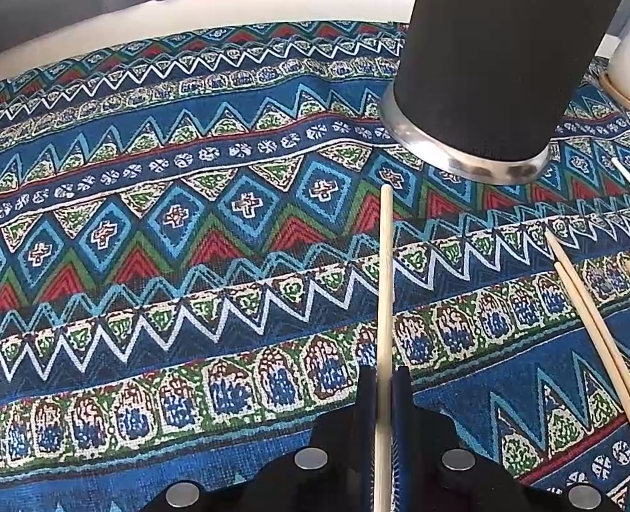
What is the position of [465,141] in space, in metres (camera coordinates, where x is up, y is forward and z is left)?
(0.064, 0.207, -0.080)

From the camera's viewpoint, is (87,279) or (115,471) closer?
(115,471)

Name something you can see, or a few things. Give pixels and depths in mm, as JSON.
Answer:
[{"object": "tall black cylindrical utensil holder", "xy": [515, 37], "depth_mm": 153}]

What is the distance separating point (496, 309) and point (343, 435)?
10.9cm

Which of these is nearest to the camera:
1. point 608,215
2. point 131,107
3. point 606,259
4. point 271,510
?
point 271,510

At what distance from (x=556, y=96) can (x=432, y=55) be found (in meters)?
0.07

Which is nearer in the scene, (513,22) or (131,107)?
(513,22)

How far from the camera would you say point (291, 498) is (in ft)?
0.21

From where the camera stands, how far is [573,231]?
195mm

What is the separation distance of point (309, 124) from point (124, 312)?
0.14 m

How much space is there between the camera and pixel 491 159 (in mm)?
212

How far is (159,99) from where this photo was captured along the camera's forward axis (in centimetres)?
24.7

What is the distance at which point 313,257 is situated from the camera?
0.577 ft

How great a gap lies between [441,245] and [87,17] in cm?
44.9

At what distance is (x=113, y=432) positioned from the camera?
12.6cm

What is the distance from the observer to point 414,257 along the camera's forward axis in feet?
0.58

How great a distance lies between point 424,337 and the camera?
153 millimetres

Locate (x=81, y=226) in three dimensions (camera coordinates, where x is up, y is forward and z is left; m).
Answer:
(0.016, 0.181, 0.118)
